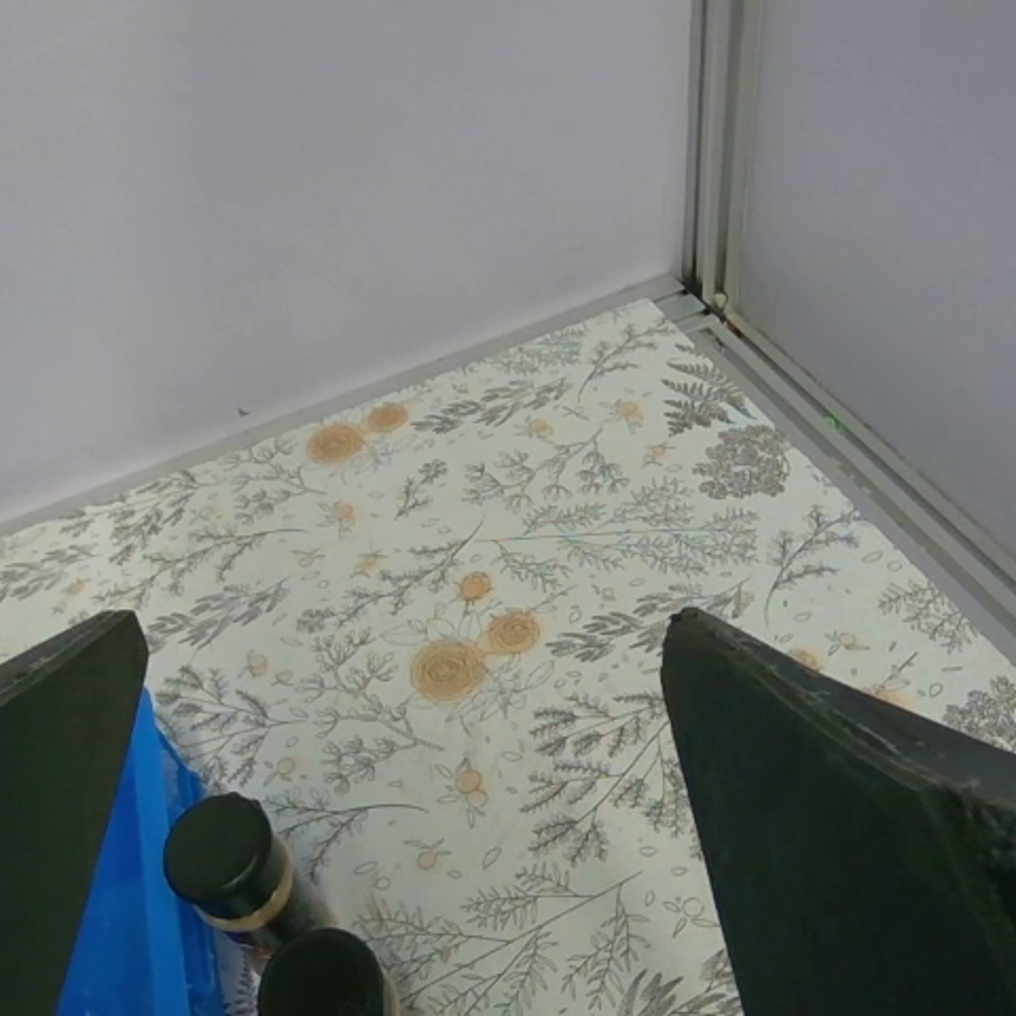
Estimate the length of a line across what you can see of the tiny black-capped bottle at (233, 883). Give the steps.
Actual size ~ 3.7 cm
Edge pixels: (197, 907), (287, 849)
Size in pixels = sqrt((287 - 197)**2 + (907 - 849)**2) = 107 px
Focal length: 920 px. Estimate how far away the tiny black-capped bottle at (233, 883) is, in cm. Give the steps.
Distance = focal length * actual size / size in pixels = 920 * 3.7 / 107 = 31.8 cm
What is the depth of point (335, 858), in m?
0.428
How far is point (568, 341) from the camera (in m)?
0.652
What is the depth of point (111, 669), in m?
0.135
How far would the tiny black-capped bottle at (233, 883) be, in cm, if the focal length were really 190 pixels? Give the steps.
Distance = focal length * actual size / size in pixels = 190 * 3.7 / 107 = 6.6 cm
